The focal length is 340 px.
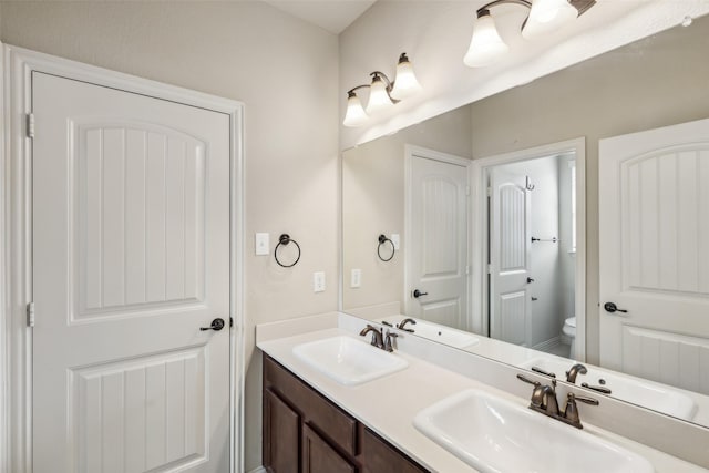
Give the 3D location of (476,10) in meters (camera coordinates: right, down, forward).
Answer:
(0.48, -0.89, 1.33)

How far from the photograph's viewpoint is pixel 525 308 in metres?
1.29

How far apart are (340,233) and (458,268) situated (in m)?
0.83

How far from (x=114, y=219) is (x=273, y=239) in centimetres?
72

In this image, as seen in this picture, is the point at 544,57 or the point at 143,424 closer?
the point at 544,57

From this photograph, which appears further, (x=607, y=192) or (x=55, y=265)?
(x=55, y=265)

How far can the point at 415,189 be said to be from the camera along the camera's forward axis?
1708 mm

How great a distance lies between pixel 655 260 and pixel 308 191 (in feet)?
5.17

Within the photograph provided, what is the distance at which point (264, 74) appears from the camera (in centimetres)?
185

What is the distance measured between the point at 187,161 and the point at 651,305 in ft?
6.10

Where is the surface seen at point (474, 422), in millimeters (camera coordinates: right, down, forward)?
(400, 619, 1120)

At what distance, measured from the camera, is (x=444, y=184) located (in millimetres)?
1559

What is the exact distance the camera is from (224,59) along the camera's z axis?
5.68 ft

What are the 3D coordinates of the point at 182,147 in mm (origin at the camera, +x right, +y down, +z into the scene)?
(-819, -421, 1601)

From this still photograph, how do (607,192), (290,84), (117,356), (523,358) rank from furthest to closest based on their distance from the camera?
(290,84), (117,356), (523,358), (607,192)

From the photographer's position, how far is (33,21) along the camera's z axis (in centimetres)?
130

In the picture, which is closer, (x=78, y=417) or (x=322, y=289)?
(x=78, y=417)

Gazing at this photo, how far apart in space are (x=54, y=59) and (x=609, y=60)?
198 cm

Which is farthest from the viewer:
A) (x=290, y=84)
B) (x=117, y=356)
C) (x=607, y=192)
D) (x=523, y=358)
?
(x=290, y=84)

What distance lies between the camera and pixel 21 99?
1.27 meters

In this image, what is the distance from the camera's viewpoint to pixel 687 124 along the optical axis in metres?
0.88

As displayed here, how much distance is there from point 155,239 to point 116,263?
0.58ft

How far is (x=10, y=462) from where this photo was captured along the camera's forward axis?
126 cm
